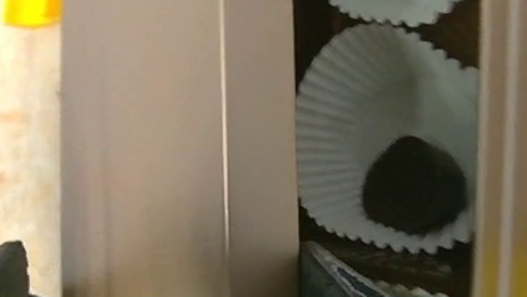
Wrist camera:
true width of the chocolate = 0.03 m
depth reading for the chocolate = 0.21 m
